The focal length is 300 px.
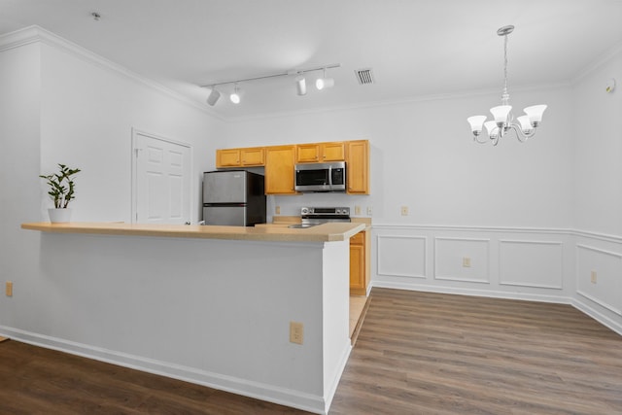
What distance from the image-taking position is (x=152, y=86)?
3.54m

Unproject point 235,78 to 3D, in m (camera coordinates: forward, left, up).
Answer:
(3.44, 0.87, 1.49)

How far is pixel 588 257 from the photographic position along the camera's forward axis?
10.7 ft

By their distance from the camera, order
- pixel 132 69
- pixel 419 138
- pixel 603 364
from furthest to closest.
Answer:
pixel 419 138
pixel 132 69
pixel 603 364

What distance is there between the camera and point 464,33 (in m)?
2.55

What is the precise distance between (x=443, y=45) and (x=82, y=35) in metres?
3.20

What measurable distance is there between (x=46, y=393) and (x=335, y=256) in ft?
6.51

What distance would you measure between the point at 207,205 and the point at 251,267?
9.15ft

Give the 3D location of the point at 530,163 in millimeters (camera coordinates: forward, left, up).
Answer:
(3682, -2699, 539)

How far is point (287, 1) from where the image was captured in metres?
2.16

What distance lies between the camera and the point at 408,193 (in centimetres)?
415

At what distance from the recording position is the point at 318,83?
120 inches

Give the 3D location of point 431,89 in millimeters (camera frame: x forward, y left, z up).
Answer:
(3801, -1538, 1495)

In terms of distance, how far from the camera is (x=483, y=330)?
2.78 m

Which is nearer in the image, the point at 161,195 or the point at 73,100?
the point at 73,100

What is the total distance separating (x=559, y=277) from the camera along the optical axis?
3.59 m

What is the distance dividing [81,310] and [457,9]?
3.64 meters

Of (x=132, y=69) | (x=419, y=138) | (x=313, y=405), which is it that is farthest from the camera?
(x=419, y=138)

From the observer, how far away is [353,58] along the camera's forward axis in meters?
2.99

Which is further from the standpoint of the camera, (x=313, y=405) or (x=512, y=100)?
(x=512, y=100)

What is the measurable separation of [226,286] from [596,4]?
10.8 ft

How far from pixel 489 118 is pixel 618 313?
2.47 metres

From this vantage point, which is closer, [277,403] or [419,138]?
[277,403]
